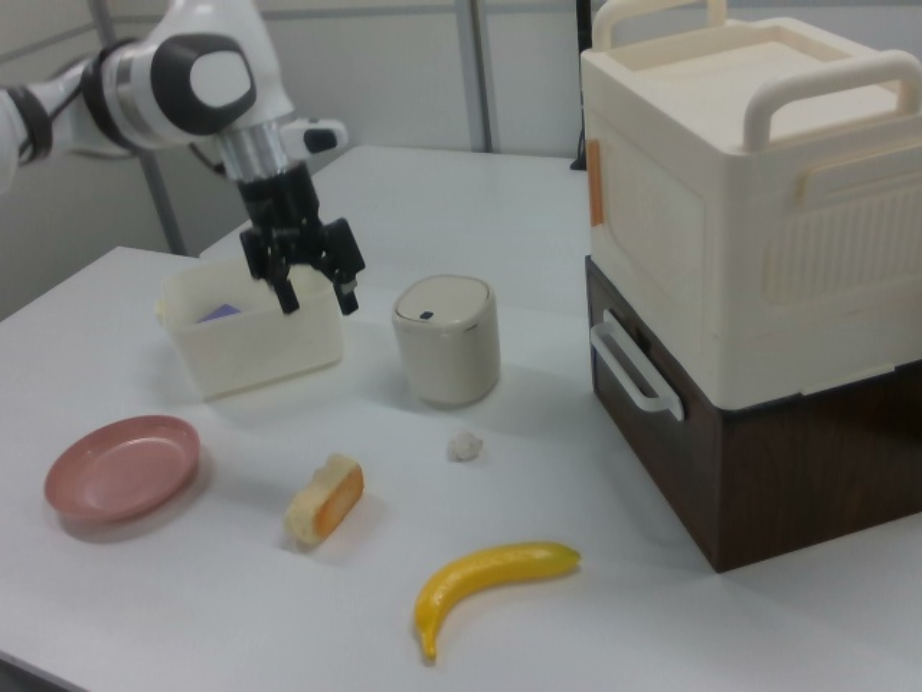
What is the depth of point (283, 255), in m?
0.946
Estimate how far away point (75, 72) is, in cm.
79.8
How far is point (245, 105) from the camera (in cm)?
82.3
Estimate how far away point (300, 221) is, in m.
0.907
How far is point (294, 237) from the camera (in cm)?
92.1
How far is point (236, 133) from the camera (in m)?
0.851
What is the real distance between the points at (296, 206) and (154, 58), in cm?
20.2
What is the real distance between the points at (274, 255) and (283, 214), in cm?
6.9
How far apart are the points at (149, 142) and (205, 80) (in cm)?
8.5
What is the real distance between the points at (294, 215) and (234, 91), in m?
0.145
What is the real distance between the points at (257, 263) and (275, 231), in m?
0.059
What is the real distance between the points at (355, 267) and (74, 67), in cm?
32.0
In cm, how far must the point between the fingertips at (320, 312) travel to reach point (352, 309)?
5.6
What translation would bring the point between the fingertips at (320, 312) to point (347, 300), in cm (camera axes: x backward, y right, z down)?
4.3, 3.6, -1.1
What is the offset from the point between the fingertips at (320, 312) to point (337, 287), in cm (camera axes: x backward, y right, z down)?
5.0, 2.6, -2.4
